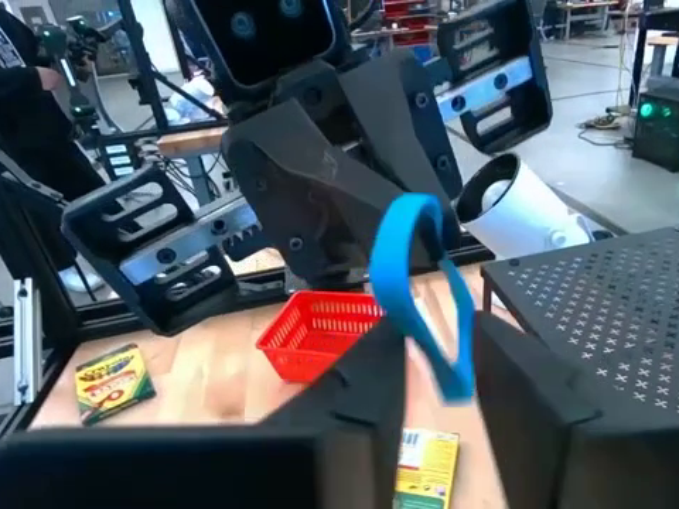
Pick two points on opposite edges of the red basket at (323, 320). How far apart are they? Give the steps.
Physical size ≈ 12.7 cm
Opposite edges: (273, 367), (351, 293)
Size in pixels = √((351 − 273)² + (367 − 293)²) = 108 px
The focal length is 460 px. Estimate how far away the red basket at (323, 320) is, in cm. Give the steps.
Depth = focal length × physical size ÷ size in pixels = 460 × 12.7 ÷ 108 = 54.1 cm
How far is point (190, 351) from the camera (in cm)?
58.5
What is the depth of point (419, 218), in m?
0.102
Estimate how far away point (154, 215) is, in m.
0.166
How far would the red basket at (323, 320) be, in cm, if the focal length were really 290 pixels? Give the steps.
Depth = focal length × physical size ÷ size in pixels = 290 × 12.7 ÷ 108 = 34.1 cm
